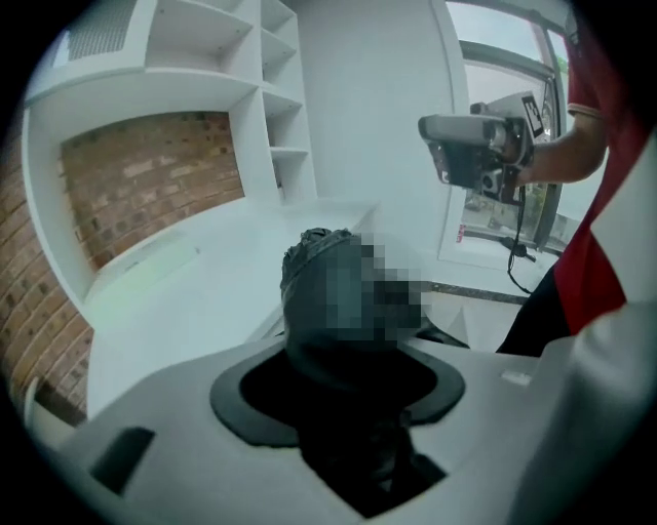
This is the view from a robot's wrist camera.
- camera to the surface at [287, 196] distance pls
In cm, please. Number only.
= 87.5
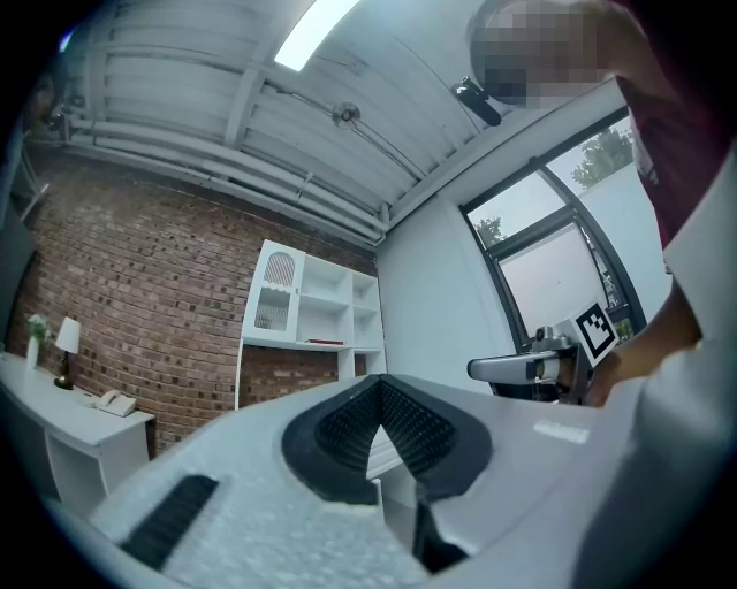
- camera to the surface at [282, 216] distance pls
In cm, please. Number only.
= 155.1
